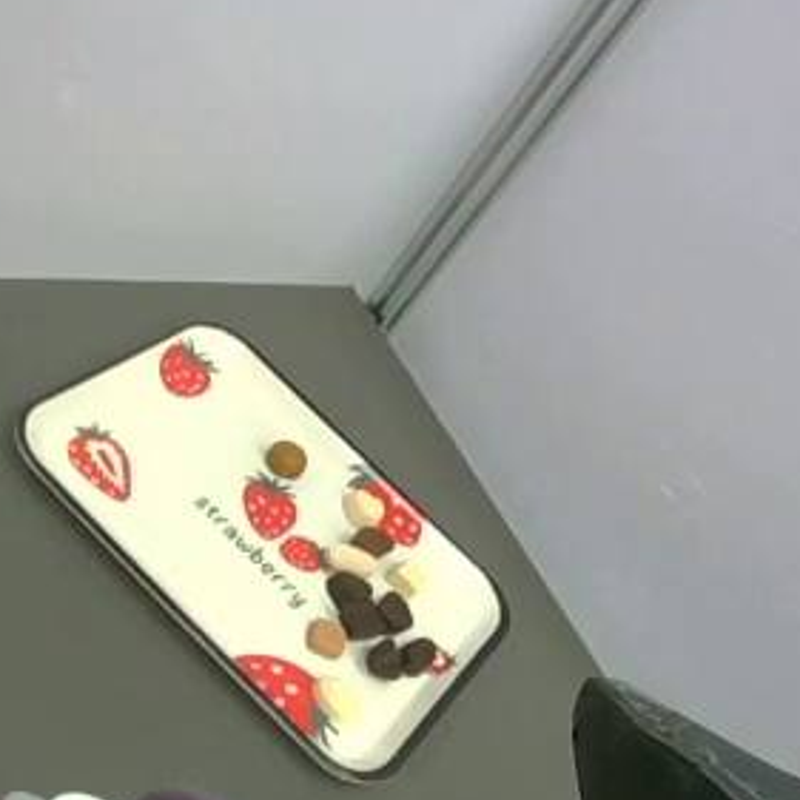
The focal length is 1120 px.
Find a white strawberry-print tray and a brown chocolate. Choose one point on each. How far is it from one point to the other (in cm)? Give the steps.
White strawberry-print tray: pixel (155, 442), depth ≈ 82.5 cm
Brown chocolate: pixel (382, 661), depth ≈ 79.2 cm
Offset in the image plane ≈ 22.9 cm
Depth offset = 82.5 - 79.2 = 3.3 cm
Straight-line distance = √(offset in the image plane² + depth offset²) = √(22.9² + 3.3²) = 23.1 cm
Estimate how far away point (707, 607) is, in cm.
90.2
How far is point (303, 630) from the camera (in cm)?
78.6
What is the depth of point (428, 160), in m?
0.974
